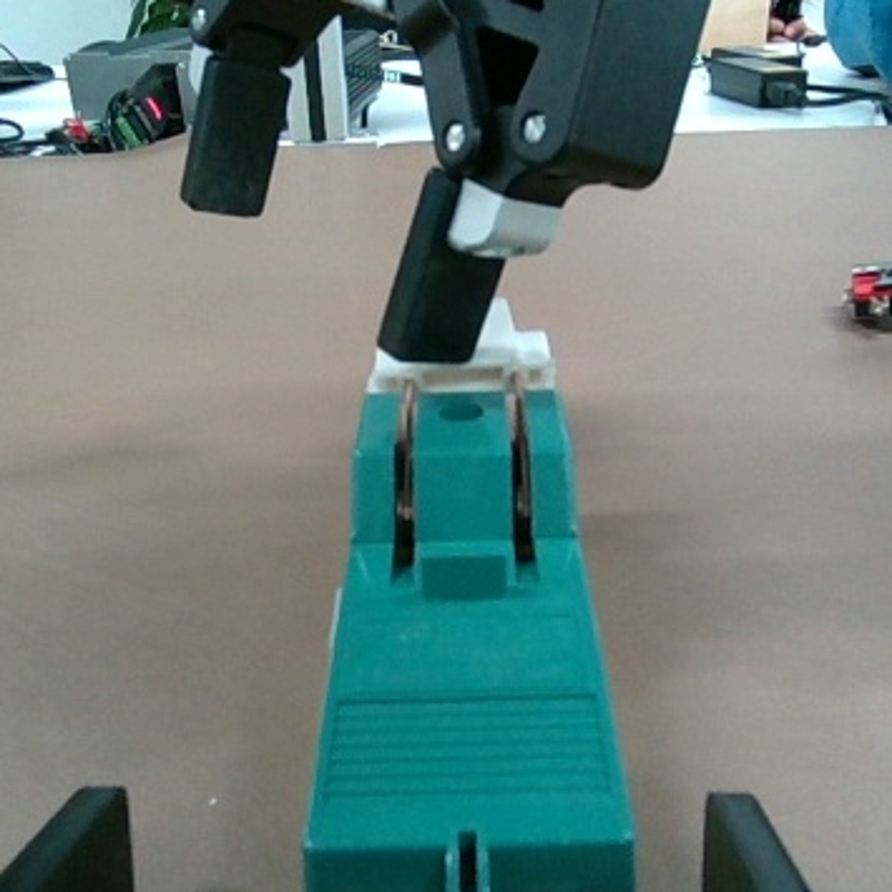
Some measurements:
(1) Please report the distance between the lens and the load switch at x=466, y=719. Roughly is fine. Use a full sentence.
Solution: The load switch at x=466, y=719 sits 14cm from the camera.
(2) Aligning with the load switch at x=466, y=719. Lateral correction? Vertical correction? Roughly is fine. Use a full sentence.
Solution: Aligning the claw with the load switch at x=466, y=719 in the gripper's own frame takes 1cm to the right and 3cm up.
